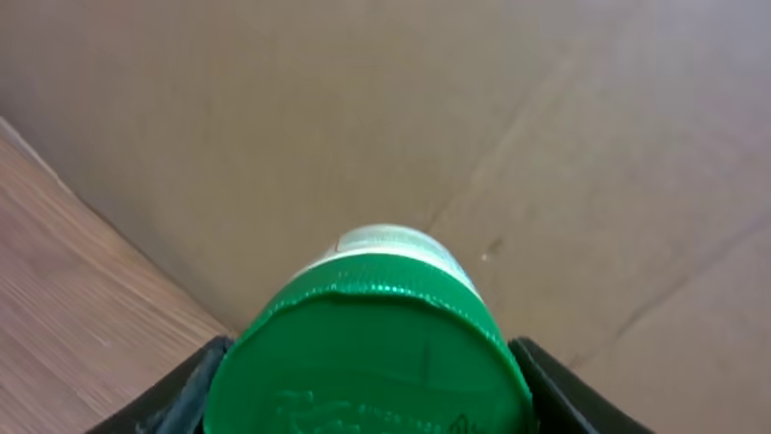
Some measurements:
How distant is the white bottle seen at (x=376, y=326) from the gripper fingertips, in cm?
2.9 cm
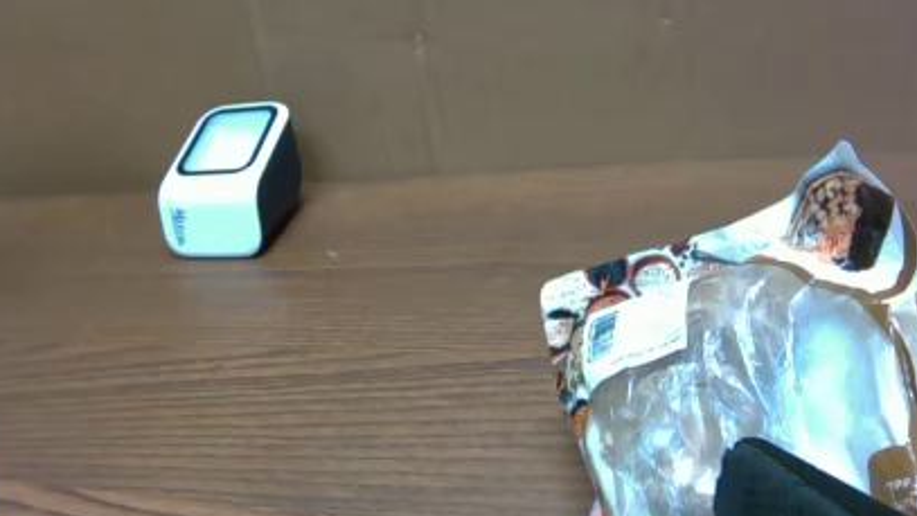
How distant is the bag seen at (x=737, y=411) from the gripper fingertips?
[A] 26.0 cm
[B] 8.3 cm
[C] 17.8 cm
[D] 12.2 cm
C
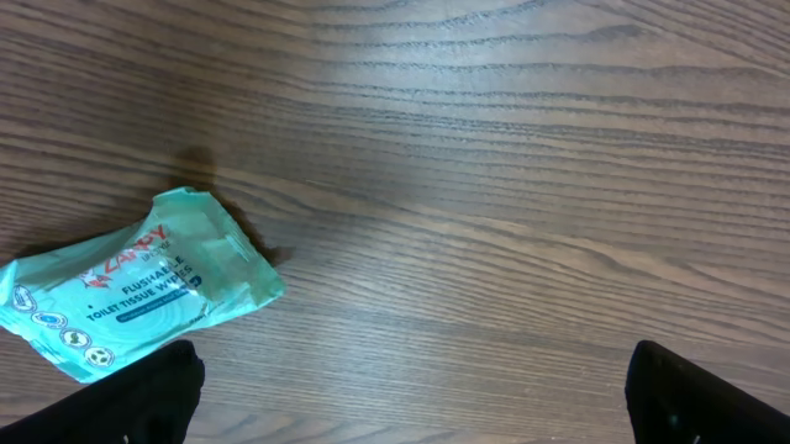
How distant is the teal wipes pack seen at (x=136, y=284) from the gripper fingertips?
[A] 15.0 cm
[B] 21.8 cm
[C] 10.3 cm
A
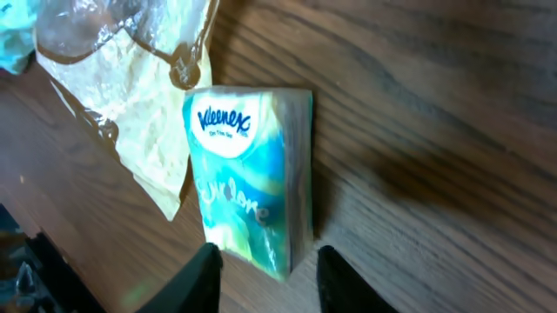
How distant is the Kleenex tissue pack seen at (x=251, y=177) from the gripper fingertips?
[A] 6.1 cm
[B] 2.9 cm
B
